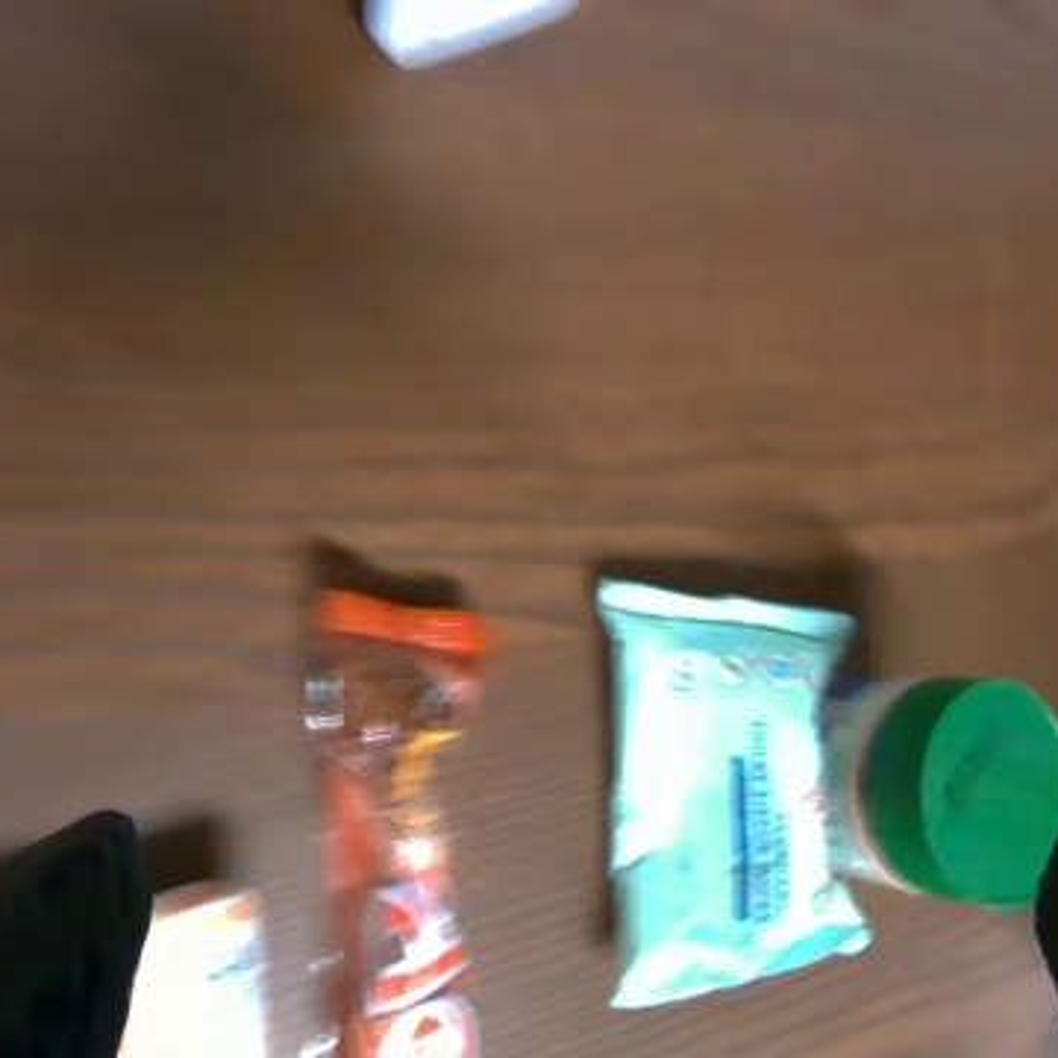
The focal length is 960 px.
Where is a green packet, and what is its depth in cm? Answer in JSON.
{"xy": [739, 912], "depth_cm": 29.4}
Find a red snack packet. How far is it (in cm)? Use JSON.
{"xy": [392, 686], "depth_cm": 25.7}
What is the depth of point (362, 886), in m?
0.256
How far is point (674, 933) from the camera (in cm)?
28.9
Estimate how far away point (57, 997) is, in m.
0.085
